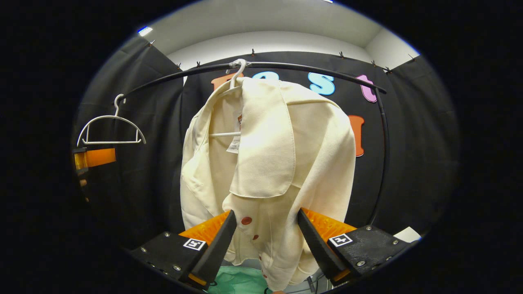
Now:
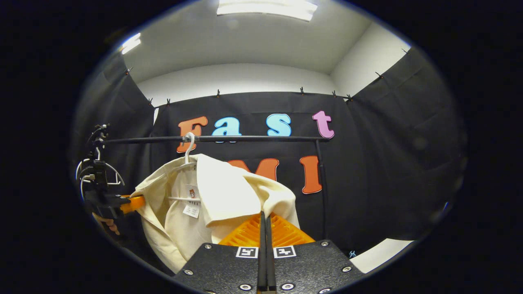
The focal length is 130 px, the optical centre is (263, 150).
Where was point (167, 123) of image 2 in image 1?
[199, 83]
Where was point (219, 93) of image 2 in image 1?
[253, 52]
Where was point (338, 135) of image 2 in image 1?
[380, 103]
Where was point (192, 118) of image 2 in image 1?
[226, 74]
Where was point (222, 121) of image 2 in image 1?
[260, 74]
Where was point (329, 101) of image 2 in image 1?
[370, 69]
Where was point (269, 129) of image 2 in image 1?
[311, 83]
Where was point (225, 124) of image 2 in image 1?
[264, 77]
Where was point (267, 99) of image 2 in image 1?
[306, 58]
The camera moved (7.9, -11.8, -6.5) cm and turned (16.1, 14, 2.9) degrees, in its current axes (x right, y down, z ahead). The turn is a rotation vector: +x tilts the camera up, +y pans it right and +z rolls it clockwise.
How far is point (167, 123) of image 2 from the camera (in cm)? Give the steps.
Match in image 1: (199, 83)
Lens distortion: too large to triangulate
Estimated depth ≈ 107.0 cm
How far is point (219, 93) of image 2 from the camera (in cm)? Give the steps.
Match in image 1: (253, 52)
Lens distortion: too large to triangulate
Estimated depth ≈ 128.4 cm
